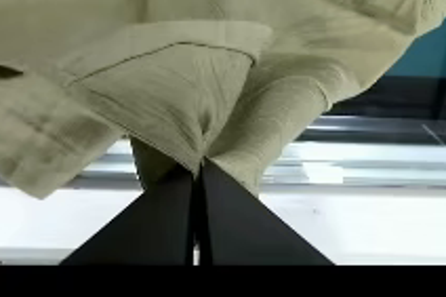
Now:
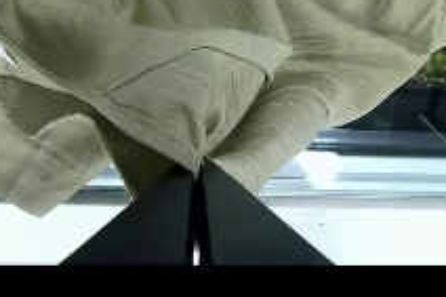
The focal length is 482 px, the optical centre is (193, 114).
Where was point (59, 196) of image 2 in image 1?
[60, 179]
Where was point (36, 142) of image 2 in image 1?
[38, 124]
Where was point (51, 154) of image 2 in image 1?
[52, 137]
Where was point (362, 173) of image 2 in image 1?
[356, 160]
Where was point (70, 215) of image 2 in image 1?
[70, 199]
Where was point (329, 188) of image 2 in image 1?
[323, 174]
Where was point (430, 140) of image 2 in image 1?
[421, 126]
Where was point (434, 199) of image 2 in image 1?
[427, 186]
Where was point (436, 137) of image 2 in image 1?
[427, 124]
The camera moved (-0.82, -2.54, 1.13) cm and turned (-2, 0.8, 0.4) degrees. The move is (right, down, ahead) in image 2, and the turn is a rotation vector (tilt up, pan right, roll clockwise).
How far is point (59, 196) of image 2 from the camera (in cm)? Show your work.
Match in image 1: (60, 179)
Lens distortion: small
Corrected for the turn = (60, 179) rotated by (2, -0.8, -0.4) degrees = (54, 163)
Shift in y = 163 - 196 = -33 px
Pixels from centre = 163 - 114 = 49 px
Depth = (focal length × move down - pixels from centre × move ahead) / shift = (482 × (-2.54) - 49 × 1.13) / (-33) = (-1224.28 - 55.37) / (-33) = -1279.65 / (-33) = 38.8 cm
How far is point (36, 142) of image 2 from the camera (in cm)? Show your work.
Match in image 1: (38, 124)
Lens distortion: small
Corrected for the turn = (38, 124) rotated by (2, -0.8, -0.4) degrees = (31, 108)
Shift in y = 108 - 142 = -34 px
Pixels from centre = 108 - 114 = -6 px
Depth = (focal length × move down - pixels from centre × move ahead) / shift = (482 × (-2.54) - (-6) × 1.13) / (-34) = (-1224.28 - (-6.78)) / (-34) = -1217.5 / (-34) = 35.8 cm
